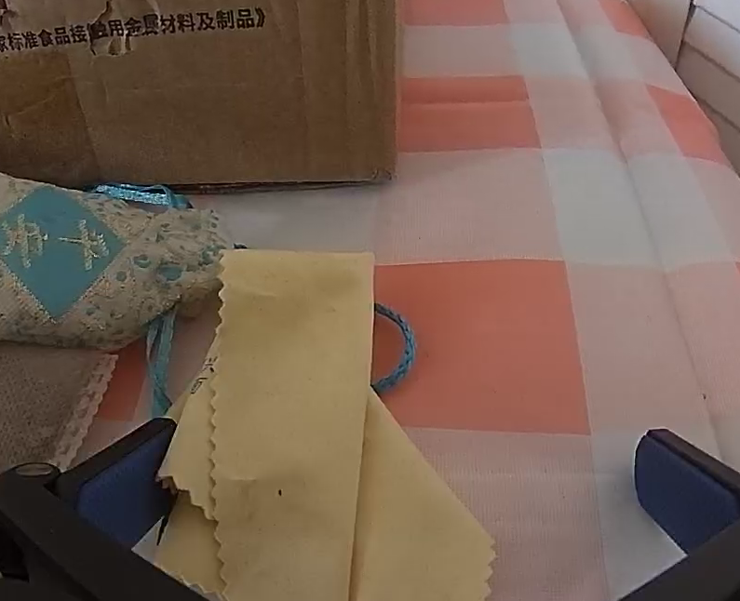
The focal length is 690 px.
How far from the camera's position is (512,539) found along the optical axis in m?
0.135

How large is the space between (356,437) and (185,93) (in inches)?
4.91

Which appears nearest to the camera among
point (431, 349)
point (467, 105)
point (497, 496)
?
point (497, 496)

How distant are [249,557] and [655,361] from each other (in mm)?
113

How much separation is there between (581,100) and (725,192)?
73 mm

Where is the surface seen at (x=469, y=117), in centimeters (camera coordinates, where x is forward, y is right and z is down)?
(25.0, 3.7, -6.8)

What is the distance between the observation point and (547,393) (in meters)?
0.162

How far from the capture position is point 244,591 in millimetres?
108

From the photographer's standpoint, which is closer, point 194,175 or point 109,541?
point 109,541

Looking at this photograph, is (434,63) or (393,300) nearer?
(393,300)

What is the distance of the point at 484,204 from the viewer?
0.701ft

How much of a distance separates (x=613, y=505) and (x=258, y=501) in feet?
0.252

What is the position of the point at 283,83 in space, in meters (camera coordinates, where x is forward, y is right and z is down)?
(0.194, -0.026, -0.063)

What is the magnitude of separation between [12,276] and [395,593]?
0.113 metres

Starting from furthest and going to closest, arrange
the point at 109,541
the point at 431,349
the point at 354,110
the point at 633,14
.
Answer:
the point at 633,14
the point at 354,110
the point at 431,349
the point at 109,541

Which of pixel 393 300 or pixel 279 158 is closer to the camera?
pixel 393 300

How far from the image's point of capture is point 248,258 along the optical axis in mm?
162

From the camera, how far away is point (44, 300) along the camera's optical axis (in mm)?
155

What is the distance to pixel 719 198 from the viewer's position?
0.701 feet

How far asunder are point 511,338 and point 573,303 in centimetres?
2.2

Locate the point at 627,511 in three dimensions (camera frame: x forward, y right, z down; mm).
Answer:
(139, 55, 46)

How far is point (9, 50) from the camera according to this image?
18.3 cm

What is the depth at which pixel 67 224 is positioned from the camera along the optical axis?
0.553 ft
